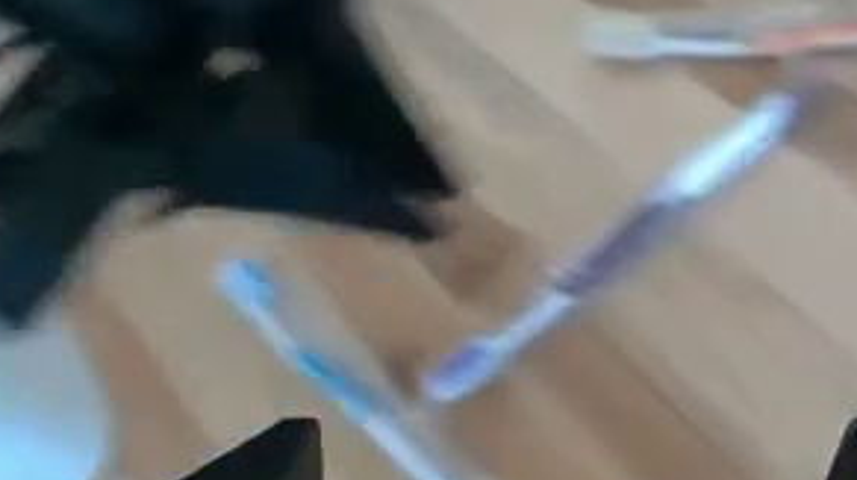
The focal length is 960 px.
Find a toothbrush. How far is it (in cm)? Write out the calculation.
Location: (737, 148)
Edges: (436, 400), (813, 85)
Size in the image = √((813 − 436)² + (400 − 85)²) = 491 px
True size ≈ 19.0 cm
Depth = focal length × true size / size in the image = 960 × 19.0 / 491 = 37.1 cm
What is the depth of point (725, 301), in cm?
34.6
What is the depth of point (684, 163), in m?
0.371
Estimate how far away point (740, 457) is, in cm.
32.6
